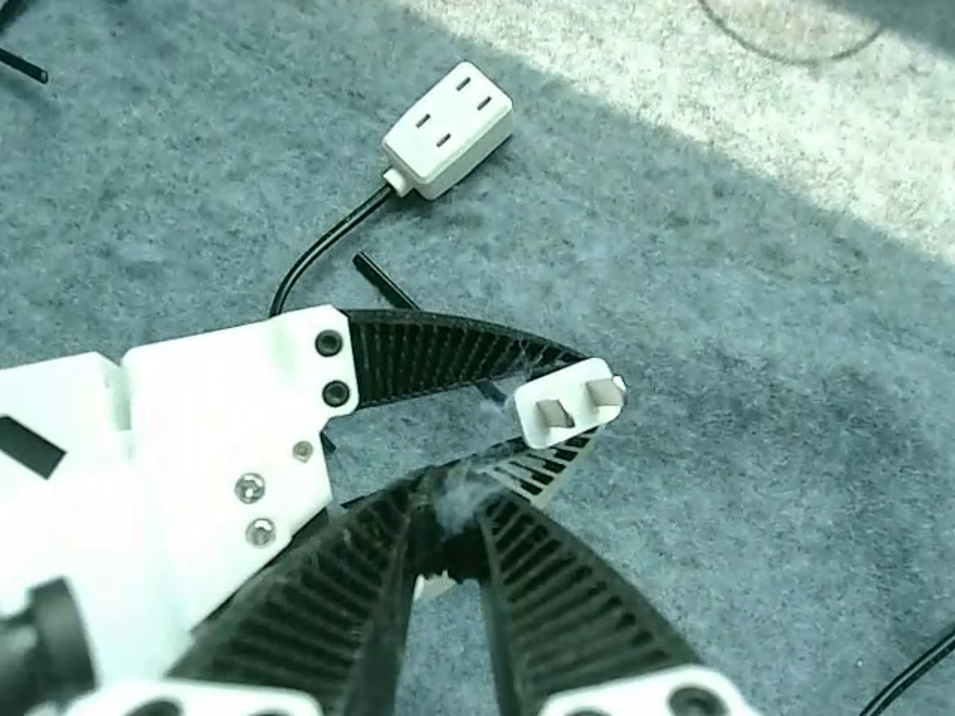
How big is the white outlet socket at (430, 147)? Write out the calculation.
True span ≈ 5.7 cm
Opposite edges: (391, 184), (497, 87)
Span in pixels = √((497 − 391)² + (184 − 87)²) = 144 px
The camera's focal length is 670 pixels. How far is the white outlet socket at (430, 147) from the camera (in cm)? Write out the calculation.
Distance = focal length × true span / span in pixels = 670 × 5.7 / 144 = 26.5 cm
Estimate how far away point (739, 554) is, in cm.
26.6
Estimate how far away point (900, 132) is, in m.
0.29
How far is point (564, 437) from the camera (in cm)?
15.4
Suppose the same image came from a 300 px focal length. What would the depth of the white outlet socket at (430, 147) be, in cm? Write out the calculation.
Distance = focal length × true span / span in pixels = 300 × 5.7 / 144 = 11.9 cm
